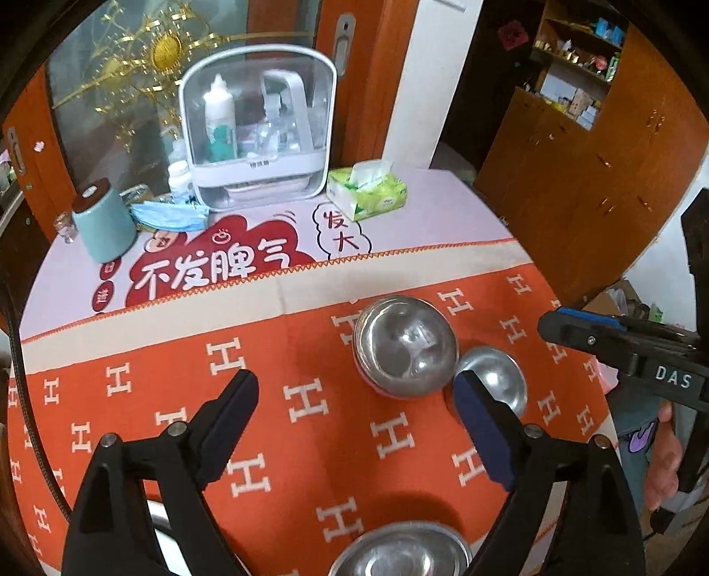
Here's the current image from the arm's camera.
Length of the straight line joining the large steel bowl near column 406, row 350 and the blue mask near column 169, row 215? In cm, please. That's roughly 45.7 centimeters.
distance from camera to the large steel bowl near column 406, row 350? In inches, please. It's 12.6 inches away.
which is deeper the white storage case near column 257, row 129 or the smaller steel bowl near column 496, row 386 That's the white storage case.
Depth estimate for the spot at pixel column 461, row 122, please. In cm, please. Somewhere near 232.3 centimeters.
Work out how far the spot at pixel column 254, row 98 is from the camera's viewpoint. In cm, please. 34.3 centimeters or so.
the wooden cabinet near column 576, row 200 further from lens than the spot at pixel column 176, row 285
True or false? True.
